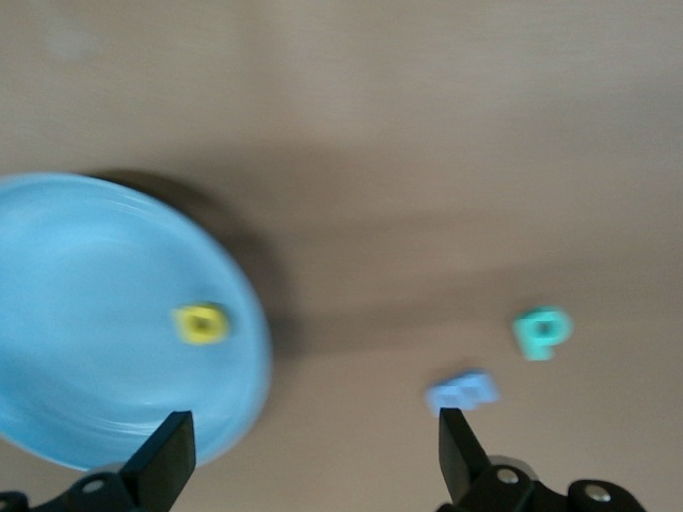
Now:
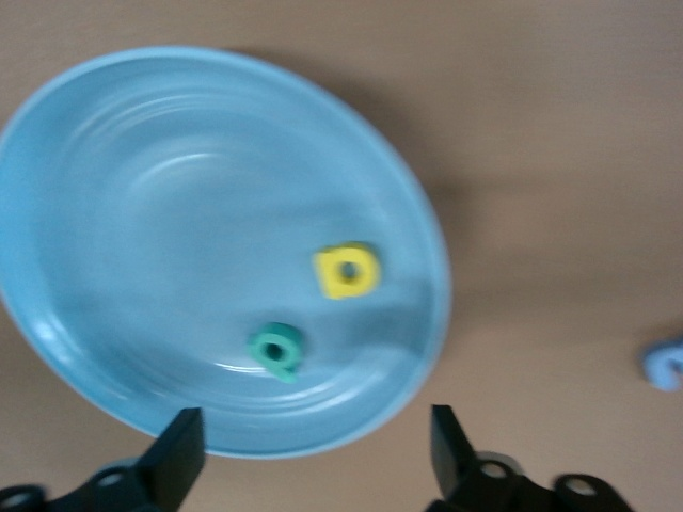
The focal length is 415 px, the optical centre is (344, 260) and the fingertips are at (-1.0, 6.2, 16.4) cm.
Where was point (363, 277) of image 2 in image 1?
[214, 329]
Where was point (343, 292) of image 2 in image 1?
[199, 340]
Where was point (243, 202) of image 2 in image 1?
[125, 274]
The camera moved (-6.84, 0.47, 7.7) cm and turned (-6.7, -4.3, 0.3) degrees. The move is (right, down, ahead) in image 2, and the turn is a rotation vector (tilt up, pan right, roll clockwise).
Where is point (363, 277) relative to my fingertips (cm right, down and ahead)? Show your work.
In image 1: (214, 329)
Lens distortion: small
Without the rotation = (214, 329) rotated by (6.7, 4.3, -0.3) degrees = (249, 280)
Disparity in x = 249 - 363 = -114 px
Pixels from centre = 249 - 344 = -95 px
Depth = (focal length · move right - pixels from centre · move ahead) / disparity = (415 · (-6.84) - (-95) · 7.7) / (-114) = (-2838.6 - (-731.5)) / (-114) = -2107.1 / (-114) = 18.5 cm
Right of the camera = (x - centre x) · depth / focal length = (363 - 344) · 18.5 / 415 = 0.8 cm
Down from the camera = (y - centre y) · depth / focal length = (277 - 260) · 18.5 / 415 = 0.8 cm
Offset = (right, down, depth) - fingertips = (0.8, 0.8, 18.5) - (-1.0, 6.2, 16.4) = (1.8, -5.4, 2.1) cm
Between the fingers? no
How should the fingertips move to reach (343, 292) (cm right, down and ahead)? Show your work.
In image 1: (199, 340)
Lens distortion: small
Without the rotation = (199, 340) rotated by (6.7, 4.3, -0.3) degrees = (235, 290)
Disparity in x = 235 - 343 = -108 px
Pixels from centre = 235 - 344 = -109 px
Depth = (focal length · move right - pixels from centre · move ahead) / disparity = (415 · (-6.84) - (-109) · 7.7) / (-108) = (-2838.6 - (-839.3)) / (-108) = -1999.3 / (-108) = 18.5 cm
Right of the camera = (x - centre x) · depth / focal length = (343 - 344) · 18.5 / 415 = 0.0 cm
Down from the camera = (y - centre y) · depth / focal length = (292 - 260) · 18.5 / 415 = 1.4 cm
Offset = (right, down, depth) - fingertips = (0.0, 1.4, 18.5) - (-1.0, 6.2, 16.4) = (1.0, -4.8, 2.1) cm
Between the fingers? no
